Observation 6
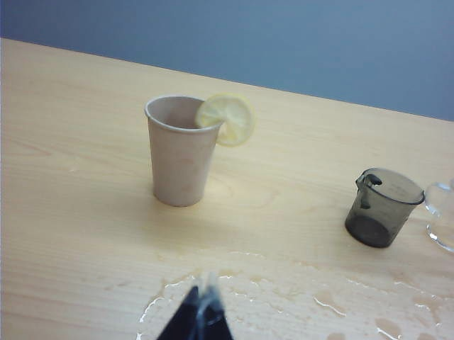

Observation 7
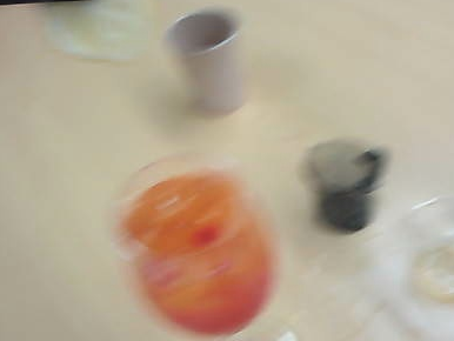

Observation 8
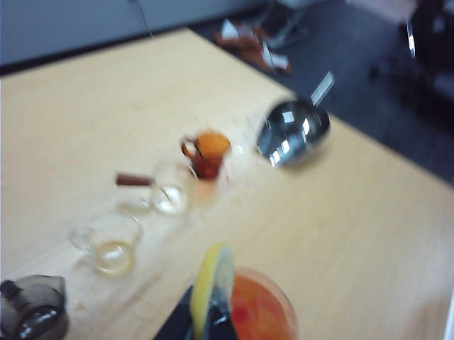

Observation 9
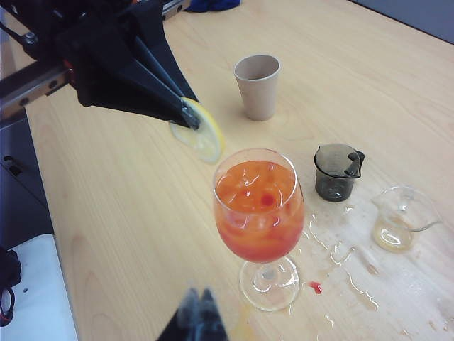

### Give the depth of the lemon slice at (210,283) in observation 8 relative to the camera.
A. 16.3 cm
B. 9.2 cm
B

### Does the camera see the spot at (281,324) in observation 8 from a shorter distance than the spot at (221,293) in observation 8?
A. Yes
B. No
B

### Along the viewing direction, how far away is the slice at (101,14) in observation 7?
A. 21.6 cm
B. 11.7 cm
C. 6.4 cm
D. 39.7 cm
A

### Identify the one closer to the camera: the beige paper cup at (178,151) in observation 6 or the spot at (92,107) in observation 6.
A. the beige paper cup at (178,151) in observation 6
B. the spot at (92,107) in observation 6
A

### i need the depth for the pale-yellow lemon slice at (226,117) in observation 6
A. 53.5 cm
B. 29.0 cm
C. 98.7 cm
B

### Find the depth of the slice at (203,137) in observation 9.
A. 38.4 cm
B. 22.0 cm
B

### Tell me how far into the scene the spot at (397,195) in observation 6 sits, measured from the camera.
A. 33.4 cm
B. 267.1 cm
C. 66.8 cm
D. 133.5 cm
A

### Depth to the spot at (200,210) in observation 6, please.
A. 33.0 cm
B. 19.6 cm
A

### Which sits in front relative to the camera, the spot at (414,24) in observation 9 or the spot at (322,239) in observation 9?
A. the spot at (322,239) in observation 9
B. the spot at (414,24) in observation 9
A

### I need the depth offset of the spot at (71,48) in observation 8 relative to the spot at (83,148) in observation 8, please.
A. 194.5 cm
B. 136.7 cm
B

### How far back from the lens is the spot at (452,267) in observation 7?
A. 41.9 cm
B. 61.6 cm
A

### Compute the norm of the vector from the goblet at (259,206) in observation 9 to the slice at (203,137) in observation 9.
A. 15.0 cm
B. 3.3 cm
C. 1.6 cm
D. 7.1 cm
D

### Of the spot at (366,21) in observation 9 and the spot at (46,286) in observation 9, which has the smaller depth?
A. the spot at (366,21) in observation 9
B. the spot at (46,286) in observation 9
B

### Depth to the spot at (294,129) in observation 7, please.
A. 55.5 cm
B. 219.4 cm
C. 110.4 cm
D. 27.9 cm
A

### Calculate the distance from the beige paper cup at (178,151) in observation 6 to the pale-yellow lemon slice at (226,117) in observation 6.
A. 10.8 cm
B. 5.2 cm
B

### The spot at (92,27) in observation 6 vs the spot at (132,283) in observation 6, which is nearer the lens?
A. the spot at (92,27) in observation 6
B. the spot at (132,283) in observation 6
B

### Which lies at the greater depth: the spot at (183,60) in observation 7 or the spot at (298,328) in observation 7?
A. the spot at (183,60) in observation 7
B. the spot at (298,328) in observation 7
A

